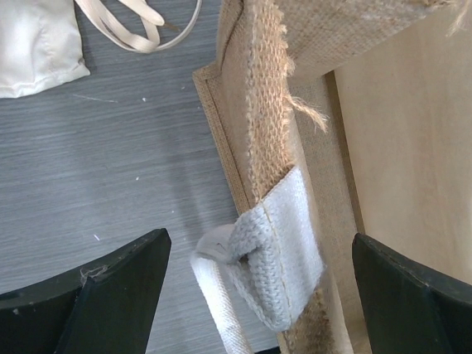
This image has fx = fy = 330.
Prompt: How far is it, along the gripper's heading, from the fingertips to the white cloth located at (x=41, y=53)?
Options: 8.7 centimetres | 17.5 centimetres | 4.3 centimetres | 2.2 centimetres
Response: 17.5 centimetres

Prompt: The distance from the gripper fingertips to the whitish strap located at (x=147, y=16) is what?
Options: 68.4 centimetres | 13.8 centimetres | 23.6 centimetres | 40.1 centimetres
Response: 23.6 centimetres

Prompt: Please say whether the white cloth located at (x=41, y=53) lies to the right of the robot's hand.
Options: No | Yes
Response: No

